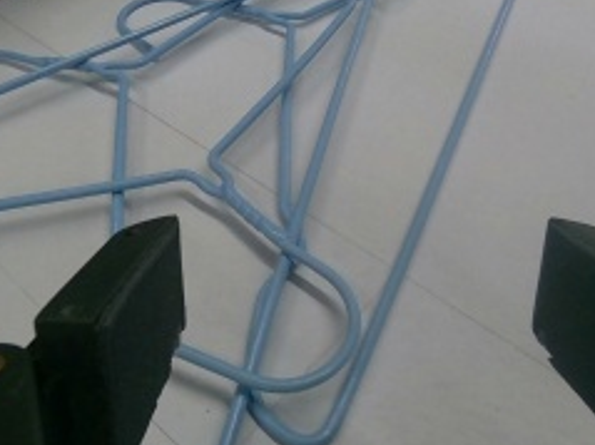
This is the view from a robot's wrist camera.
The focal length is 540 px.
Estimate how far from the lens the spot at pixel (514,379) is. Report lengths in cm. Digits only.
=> 16.8
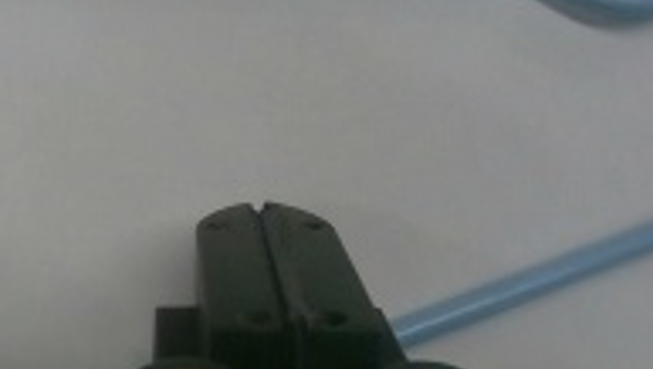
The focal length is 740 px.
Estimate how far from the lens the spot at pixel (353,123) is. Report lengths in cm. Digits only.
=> 12.2
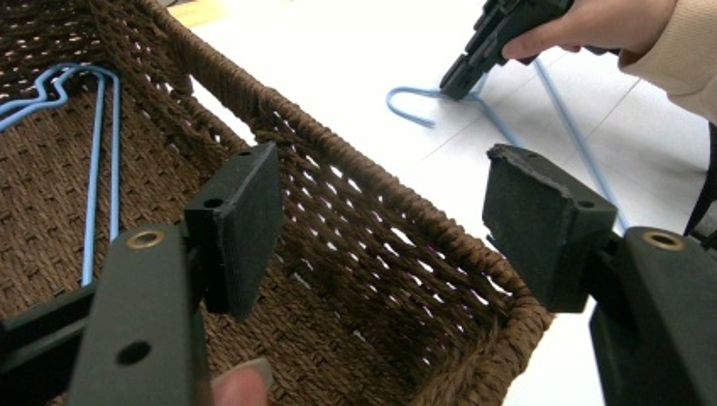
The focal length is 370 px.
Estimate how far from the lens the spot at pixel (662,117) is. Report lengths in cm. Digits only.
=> 42.2
